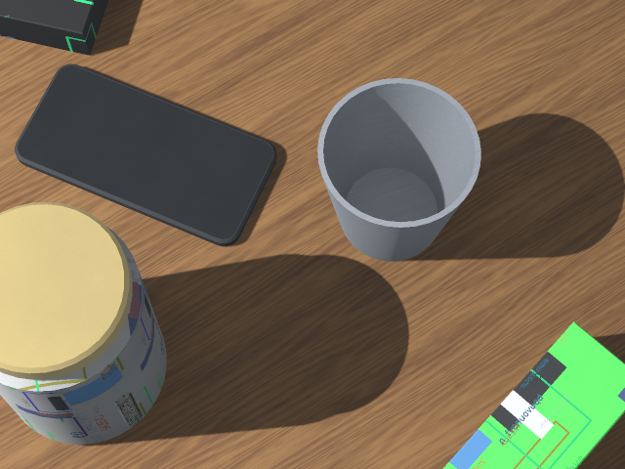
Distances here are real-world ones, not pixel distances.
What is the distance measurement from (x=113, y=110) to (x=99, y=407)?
20.3 centimetres

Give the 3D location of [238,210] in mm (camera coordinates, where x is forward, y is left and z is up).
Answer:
(774, 42, 14)

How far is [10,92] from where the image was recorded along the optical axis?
0.811 meters

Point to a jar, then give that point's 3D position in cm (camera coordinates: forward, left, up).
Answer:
[74,326], at (61.1, 10.7, -4.2)

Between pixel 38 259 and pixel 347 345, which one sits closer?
pixel 38 259

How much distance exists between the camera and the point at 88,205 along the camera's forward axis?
2.574 ft

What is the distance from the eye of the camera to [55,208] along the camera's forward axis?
632mm

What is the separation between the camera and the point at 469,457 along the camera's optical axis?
0.694 metres

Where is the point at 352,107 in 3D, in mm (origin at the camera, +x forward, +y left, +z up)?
(721, -21, 67)

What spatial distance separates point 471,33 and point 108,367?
1.080 feet

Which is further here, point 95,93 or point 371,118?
point 95,93

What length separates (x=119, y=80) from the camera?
0.813m

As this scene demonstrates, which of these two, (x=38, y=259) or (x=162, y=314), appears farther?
(x=162, y=314)

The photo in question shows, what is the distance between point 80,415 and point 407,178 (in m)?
0.239

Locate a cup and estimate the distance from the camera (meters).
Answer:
[397,164], 0.785 meters

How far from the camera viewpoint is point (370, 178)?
2.579 ft

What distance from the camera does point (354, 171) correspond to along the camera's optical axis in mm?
774

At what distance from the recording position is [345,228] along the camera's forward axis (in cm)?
74.9

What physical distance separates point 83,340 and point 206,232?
0.569 ft
